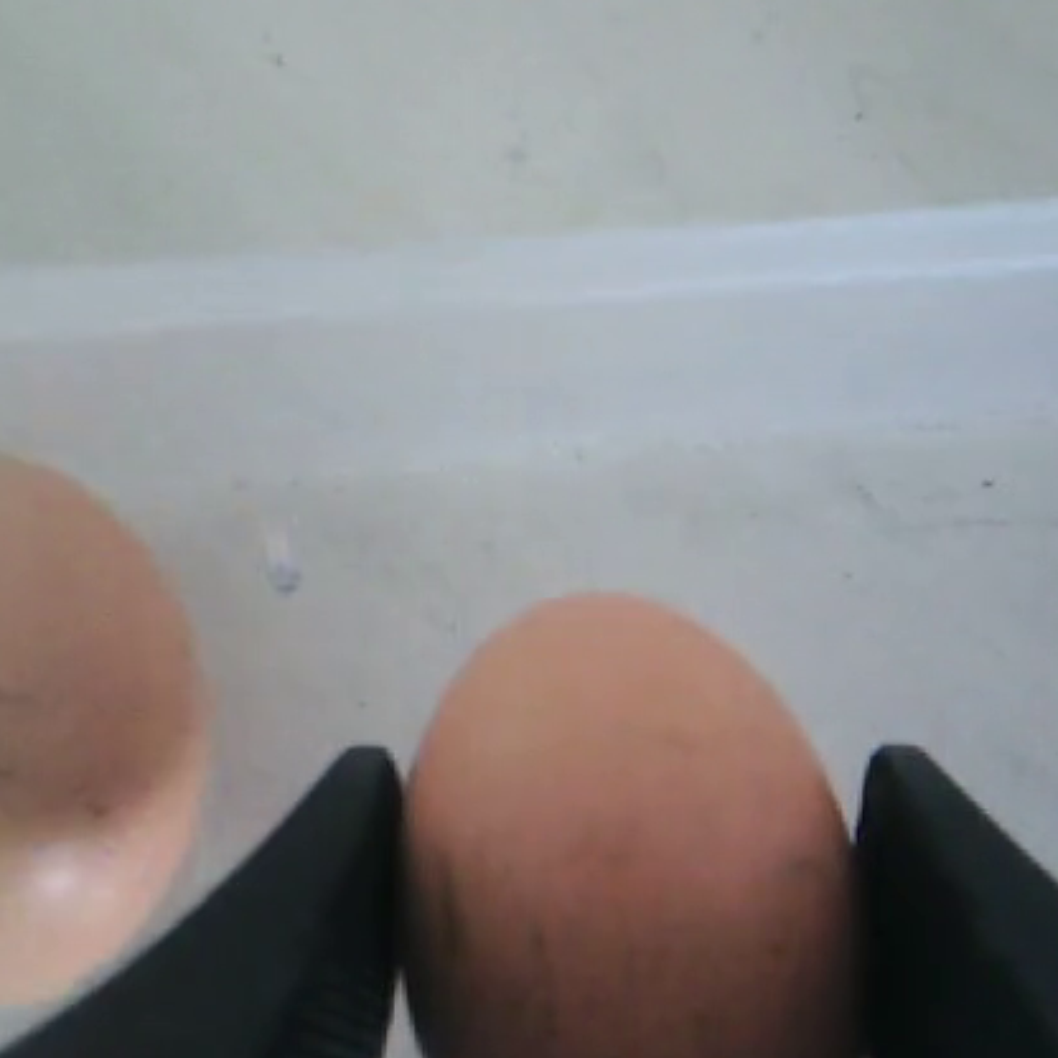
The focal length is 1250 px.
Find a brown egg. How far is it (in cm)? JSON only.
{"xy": [634, 937], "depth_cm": 9.0}
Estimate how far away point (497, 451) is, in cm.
16.9
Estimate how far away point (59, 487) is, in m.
0.134
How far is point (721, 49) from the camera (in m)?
0.178
